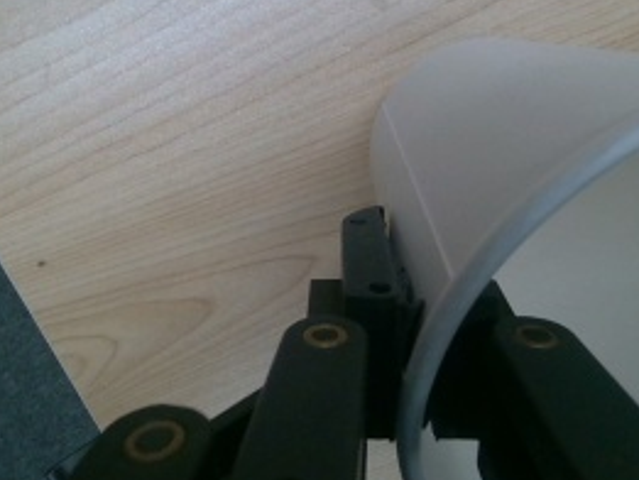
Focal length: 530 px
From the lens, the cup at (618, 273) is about 0.156 m away.
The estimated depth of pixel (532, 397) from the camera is 0.061 m.
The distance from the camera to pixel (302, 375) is 0.067 m.
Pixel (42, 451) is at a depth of 1.040 m.
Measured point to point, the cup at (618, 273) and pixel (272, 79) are 0.122 m apart.
